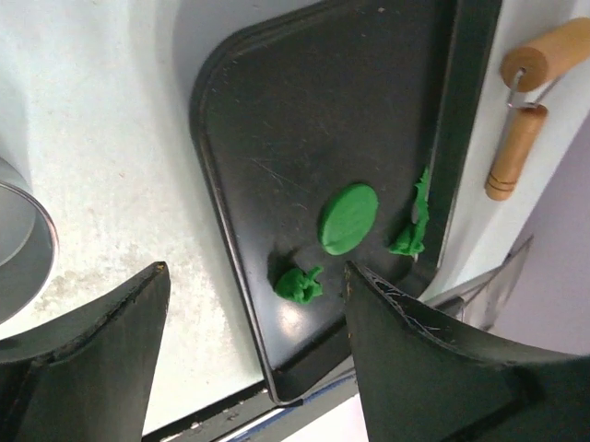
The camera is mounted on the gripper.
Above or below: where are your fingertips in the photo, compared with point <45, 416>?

Above

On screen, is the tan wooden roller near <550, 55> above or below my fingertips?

Above

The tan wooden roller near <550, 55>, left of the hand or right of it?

Right

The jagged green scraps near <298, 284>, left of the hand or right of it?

Right

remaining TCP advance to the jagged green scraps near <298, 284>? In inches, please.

Roughly 2.8 inches

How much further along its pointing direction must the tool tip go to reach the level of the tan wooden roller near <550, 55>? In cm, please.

Roughly 23.4 centimeters

